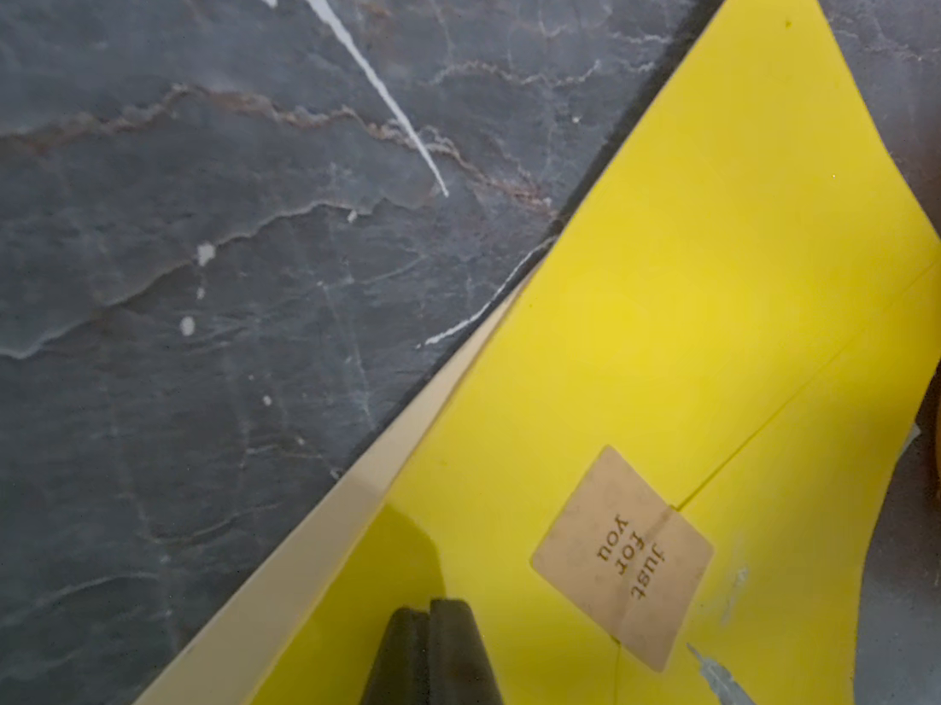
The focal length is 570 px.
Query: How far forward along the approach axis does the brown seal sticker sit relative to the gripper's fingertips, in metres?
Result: 0.021 m
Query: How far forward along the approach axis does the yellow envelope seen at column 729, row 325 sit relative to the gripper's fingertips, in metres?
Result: 0.050 m
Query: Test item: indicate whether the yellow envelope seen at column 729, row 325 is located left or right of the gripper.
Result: Right
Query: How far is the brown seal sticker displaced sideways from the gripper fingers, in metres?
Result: Right 0.039 m
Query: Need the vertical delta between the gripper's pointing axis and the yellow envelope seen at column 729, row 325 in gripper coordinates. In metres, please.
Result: Up 0.030 m
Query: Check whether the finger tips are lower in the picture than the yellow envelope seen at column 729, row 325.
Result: Yes
